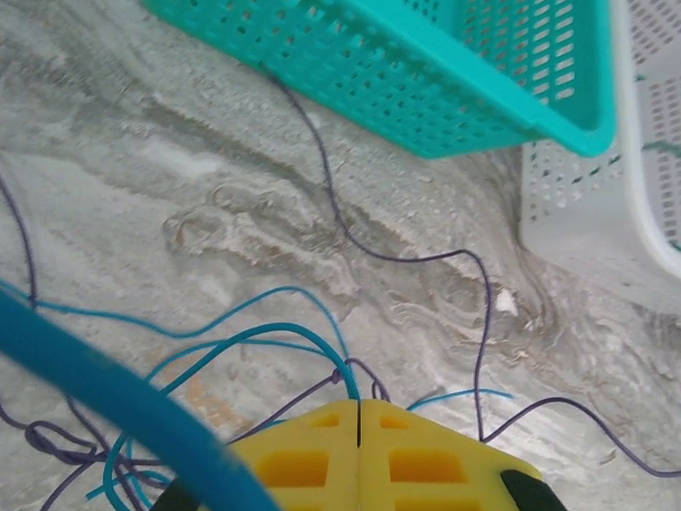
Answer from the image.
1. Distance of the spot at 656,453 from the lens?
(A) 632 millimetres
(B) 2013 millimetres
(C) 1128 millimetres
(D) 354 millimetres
D
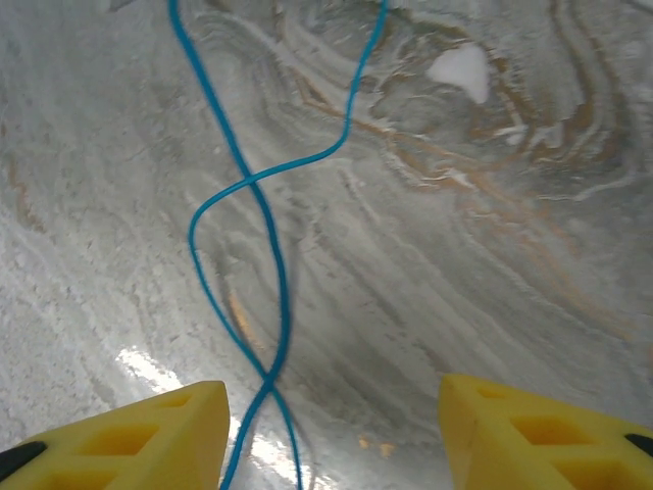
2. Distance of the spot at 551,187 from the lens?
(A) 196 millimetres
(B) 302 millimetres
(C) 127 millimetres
C
